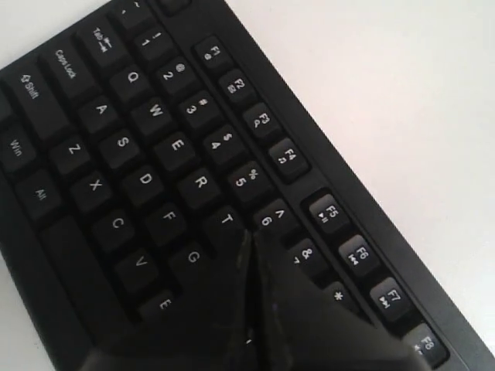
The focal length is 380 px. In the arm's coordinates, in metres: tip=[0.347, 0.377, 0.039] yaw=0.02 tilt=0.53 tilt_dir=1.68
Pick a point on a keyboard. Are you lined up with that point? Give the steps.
Keyboard: pixel (155, 137)
Going straight down, the gripper lands at: (253, 269)
Gap right in the image ≈ -0.043 m
Gap up in the image ≈ 0.055 m
Image right, in the arm's axes = (cos(yaw), sin(yaw)) = (cos(0.02), sin(0.02)) = (1.000, 0.020)
Image up, in the arm's axes = (-sin(yaw), cos(yaw)) = (-0.020, 1.000)
Move = gap right · image right + gap up · image up = -0.043 · (1.000, 0.020) + 0.055 · (-0.020, 1.000) = (-0.044, 0.054) m
Target = tip + move = (0.347, 0.377) + (-0.044, 0.054) = (0.303, 0.431) m
Length of the move = √((-0.044)² + 0.054²) = 0.070 m
Lined up (within 0.02 m)? 0.070 ≥ 0.02, so no
